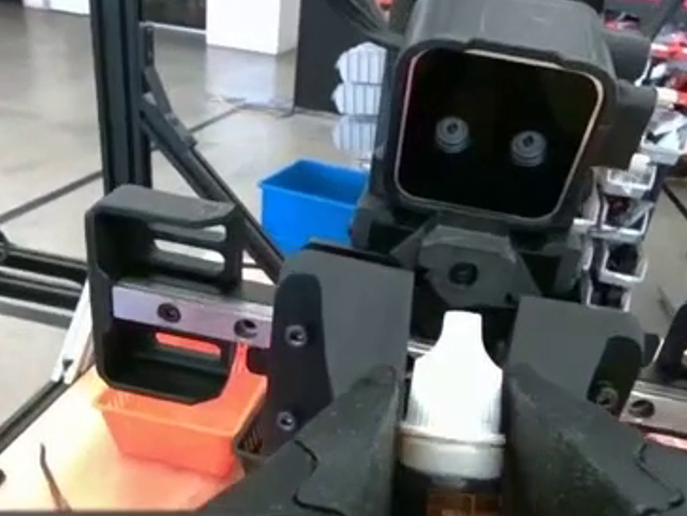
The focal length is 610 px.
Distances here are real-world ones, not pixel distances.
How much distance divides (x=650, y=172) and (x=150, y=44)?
189.9cm

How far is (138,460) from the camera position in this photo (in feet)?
1.628

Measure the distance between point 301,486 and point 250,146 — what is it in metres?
4.038

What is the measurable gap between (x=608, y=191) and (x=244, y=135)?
9.029 ft

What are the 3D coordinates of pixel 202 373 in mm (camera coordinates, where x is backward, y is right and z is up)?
(-167, -38, -31)

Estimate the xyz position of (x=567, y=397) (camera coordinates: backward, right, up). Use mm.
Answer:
(-84, 32, -20)

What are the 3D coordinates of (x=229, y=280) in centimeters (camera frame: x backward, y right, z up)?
(-16.7, -3.1, -0.6)

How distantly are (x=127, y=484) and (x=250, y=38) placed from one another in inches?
212.35

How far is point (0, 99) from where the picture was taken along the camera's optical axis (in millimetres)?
4388

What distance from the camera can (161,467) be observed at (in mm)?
491

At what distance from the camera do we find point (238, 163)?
11.993 feet

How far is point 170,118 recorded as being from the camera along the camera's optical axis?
1.910ft

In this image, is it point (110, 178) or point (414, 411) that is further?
point (110, 178)

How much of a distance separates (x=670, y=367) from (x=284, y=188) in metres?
2.405

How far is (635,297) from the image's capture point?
8.867ft

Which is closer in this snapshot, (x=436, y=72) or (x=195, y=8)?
(x=436, y=72)

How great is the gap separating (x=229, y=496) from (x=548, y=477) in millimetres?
43

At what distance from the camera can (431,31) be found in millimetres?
137

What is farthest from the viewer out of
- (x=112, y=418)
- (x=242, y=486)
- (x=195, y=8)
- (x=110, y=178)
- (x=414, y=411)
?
(x=195, y=8)

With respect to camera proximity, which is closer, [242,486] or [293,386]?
[242,486]

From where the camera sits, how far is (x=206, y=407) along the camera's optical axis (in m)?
0.477

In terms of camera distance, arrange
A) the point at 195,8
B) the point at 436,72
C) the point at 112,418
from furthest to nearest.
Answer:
1. the point at 195,8
2. the point at 112,418
3. the point at 436,72

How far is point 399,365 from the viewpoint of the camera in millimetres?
132
